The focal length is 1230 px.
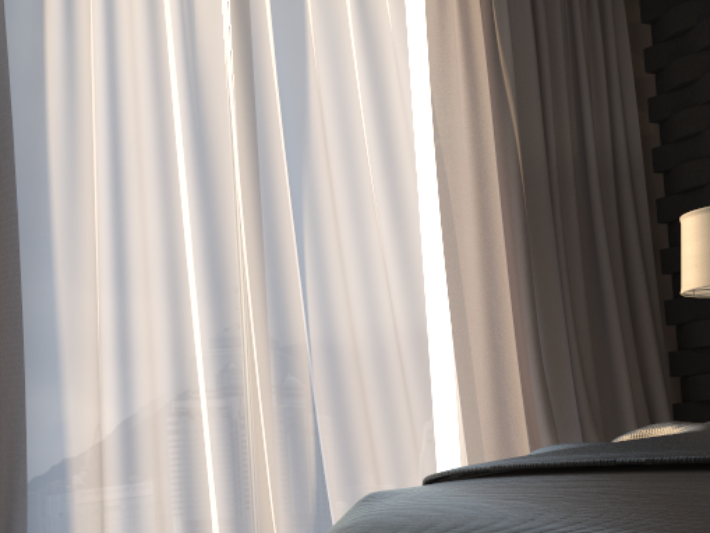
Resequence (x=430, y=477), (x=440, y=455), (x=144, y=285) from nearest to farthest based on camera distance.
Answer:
(x=430, y=477) < (x=144, y=285) < (x=440, y=455)

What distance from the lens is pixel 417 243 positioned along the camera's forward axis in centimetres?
421

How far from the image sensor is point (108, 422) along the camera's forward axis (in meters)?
3.61

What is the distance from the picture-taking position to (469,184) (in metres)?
4.36

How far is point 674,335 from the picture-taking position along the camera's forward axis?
470 cm

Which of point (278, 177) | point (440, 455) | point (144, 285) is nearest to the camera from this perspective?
point (144, 285)

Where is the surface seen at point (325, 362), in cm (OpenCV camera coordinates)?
(-9, 31, 400)

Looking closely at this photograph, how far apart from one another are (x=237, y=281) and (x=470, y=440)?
102 centimetres

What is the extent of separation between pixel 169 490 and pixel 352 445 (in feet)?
2.03

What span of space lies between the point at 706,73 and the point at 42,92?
233 centimetres

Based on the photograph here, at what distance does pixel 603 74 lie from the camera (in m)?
4.76

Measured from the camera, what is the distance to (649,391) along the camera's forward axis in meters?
4.57

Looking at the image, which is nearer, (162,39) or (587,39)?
(162,39)

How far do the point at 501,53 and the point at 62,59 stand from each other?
5.22 ft

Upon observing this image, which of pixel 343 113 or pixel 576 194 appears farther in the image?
pixel 576 194

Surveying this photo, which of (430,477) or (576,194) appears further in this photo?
(576,194)

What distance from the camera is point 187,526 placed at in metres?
3.63

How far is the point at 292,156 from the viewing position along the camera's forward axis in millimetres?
4050

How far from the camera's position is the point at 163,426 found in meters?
3.65

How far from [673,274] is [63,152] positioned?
2304 millimetres

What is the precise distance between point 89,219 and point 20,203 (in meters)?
0.18

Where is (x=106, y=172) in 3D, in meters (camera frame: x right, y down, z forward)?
(-0.71, -0.27, 3.71)

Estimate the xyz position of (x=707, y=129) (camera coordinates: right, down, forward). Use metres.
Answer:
(1.29, -0.51, 4.41)
